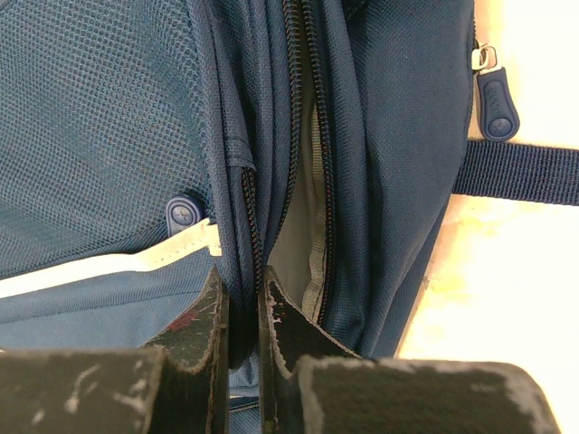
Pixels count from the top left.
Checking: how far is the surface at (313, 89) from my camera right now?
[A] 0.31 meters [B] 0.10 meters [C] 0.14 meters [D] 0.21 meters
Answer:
C
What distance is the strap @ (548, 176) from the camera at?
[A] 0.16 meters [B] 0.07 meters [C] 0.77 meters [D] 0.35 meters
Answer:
A
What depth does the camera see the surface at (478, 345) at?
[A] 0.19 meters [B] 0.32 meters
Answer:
A
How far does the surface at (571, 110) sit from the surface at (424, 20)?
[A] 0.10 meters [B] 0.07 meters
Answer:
B
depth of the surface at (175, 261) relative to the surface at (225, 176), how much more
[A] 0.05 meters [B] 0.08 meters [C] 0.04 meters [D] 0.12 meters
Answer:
C
